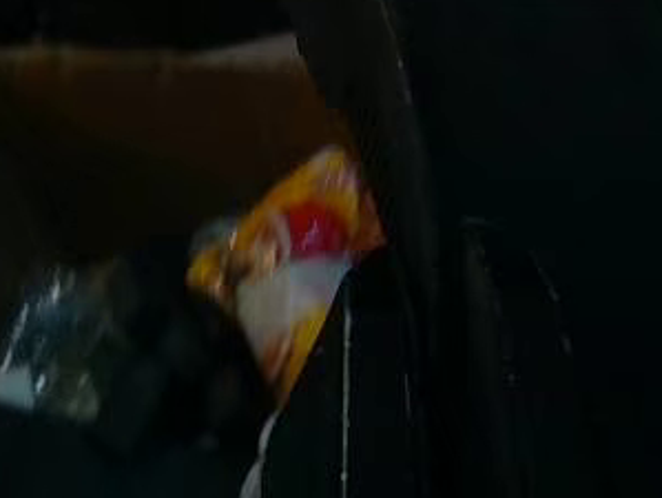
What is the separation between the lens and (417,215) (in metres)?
0.096

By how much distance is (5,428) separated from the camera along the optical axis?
1.272 ft

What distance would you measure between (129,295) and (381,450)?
338 mm

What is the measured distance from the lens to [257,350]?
14.37 inches

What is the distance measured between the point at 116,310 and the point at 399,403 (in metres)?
0.339

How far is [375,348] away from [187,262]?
14.13 inches

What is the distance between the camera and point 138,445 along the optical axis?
0.391 m

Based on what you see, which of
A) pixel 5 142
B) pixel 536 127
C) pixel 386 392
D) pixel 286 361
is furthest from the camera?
pixel 5 142

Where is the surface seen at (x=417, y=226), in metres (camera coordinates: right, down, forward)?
(0.009, -0.002, 0.096)

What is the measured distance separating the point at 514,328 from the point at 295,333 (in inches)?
10.72

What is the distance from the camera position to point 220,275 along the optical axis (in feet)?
1.298

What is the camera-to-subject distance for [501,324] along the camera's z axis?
3.14 inches

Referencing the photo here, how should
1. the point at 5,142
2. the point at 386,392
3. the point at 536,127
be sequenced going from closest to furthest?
the point at 386,392
the point at 536,127
the point at 5,142

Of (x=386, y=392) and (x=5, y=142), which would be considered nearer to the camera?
(x=386, y=392)

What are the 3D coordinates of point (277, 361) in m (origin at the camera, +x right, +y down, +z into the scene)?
(-0.020, 0.042, 0.351)

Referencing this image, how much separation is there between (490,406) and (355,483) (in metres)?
0.014

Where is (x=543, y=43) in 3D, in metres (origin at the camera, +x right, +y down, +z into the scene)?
(0.034, -0.033, 0.142)

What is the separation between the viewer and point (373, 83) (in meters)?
0.108

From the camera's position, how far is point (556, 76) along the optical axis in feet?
0.459

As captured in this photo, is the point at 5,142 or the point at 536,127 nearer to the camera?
the point at 536,127

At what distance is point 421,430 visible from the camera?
76 mm

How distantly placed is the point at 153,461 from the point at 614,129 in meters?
0.305
